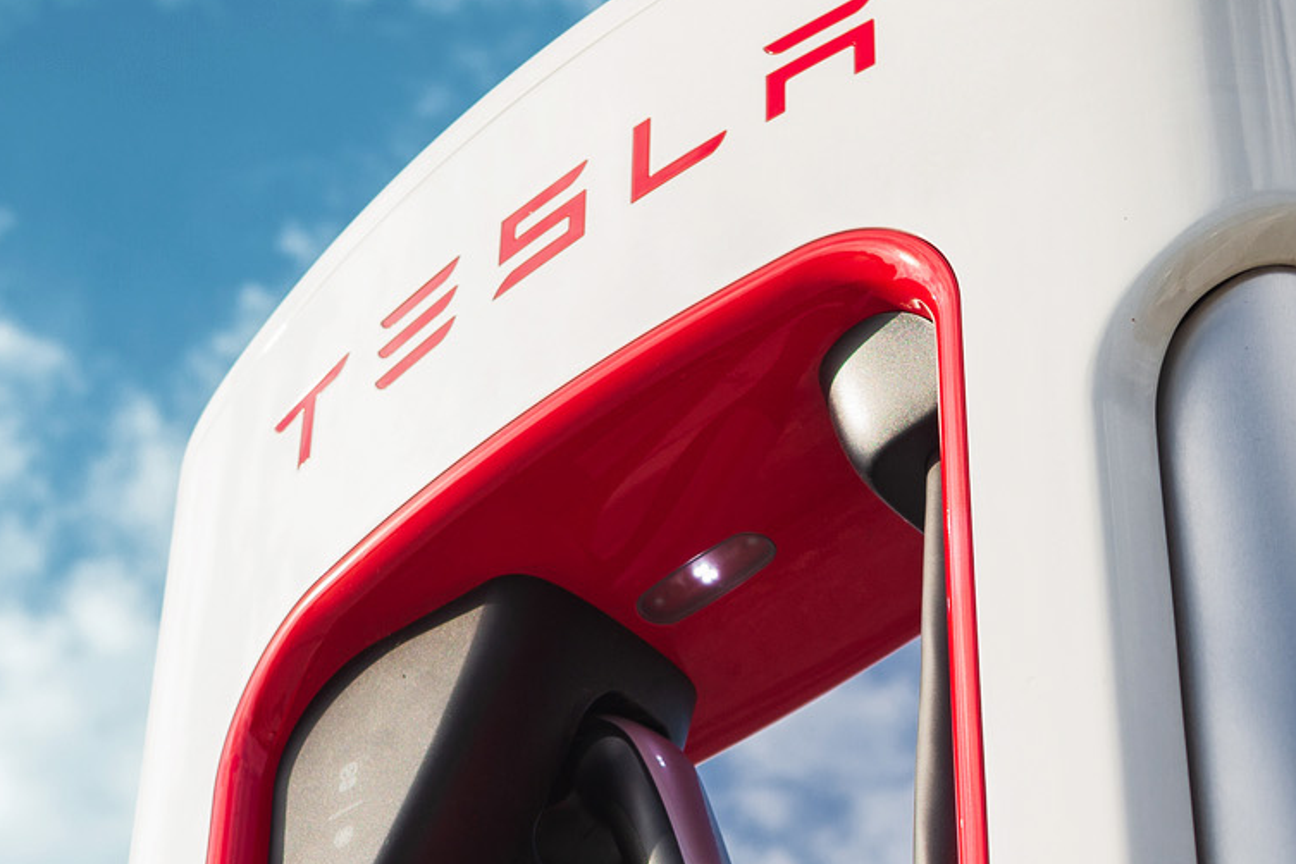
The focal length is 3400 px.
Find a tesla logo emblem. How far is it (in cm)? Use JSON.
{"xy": [570, 216], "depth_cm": 173.4}
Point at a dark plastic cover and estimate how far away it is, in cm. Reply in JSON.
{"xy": [443, 844], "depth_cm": 176.7}
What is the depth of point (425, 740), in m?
1.779
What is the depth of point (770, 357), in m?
1.661
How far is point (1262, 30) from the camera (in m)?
1.491
